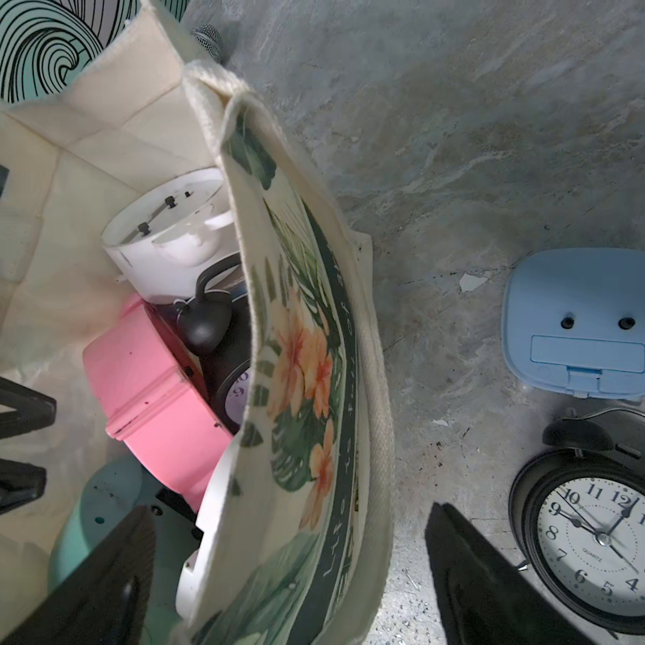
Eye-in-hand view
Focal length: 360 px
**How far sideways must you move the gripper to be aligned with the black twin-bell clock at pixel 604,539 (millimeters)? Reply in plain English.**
From here, 194 millimetres to the right.

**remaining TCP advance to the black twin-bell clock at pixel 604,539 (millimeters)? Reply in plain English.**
Roughly 80 millimetres.

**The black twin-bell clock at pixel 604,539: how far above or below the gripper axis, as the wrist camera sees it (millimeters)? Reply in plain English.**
Moving 123 millimetres down aligns it.

